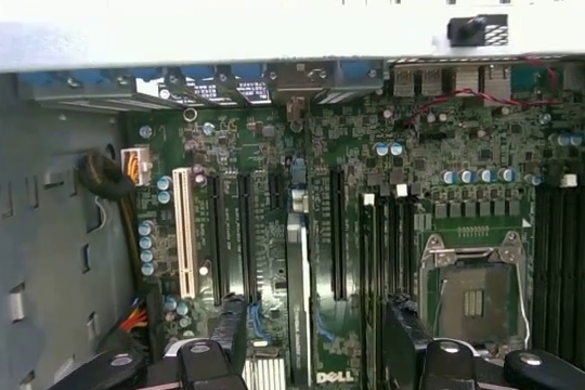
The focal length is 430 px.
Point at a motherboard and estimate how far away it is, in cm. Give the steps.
Location: (326, 237)
Edge pixels: (141, 267), (535, 230)
Apparent size = sqrt((535 - 141)^2 + (267 - 230)^2) = 396 px
True size ≈ 27.3 cm
Distance from the camera = focal length * true size / apparent size = 430 * 27.3 / 396 = 29.6 cm
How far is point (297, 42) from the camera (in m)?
0.134
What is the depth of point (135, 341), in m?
0.258
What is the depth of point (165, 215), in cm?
28.4
